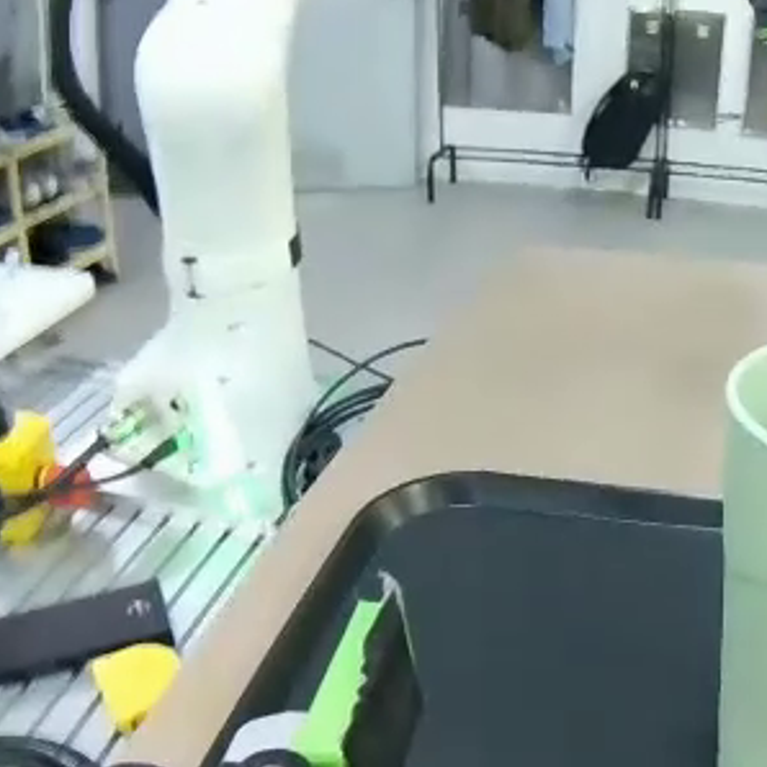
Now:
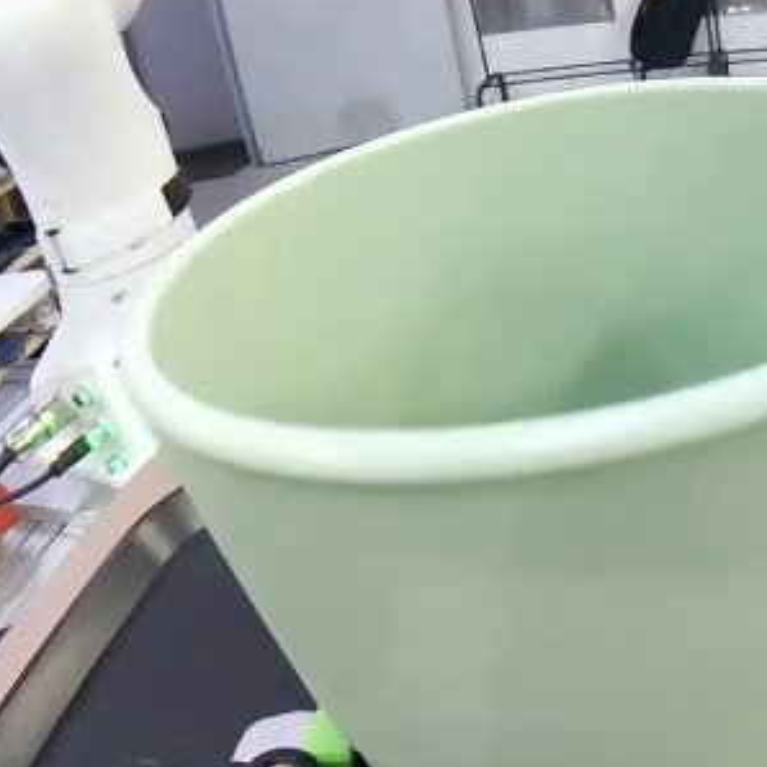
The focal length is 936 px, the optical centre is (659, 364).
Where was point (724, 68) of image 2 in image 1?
[665, 180]
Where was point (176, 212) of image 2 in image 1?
[294, 264]
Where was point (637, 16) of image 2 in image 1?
[593, 115]
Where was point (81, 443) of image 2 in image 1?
[170, 443]
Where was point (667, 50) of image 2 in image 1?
[616, 151]
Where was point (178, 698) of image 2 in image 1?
[431, 634]
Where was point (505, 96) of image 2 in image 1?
[455, 168]
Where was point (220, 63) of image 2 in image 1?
hidden
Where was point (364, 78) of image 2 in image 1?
[324, 126]
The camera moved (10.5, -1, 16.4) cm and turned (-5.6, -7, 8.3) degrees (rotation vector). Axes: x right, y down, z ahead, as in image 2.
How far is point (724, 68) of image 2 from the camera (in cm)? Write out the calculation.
Match in image 1: (665, 180)
Lens distortion: too large to triangulate
Depth ≈ 377.6 cm
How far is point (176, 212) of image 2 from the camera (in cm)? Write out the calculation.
Match in image 1: (294, 264)
Lens distortion: too large to triangulate
Depth ≈ 56.5 cm
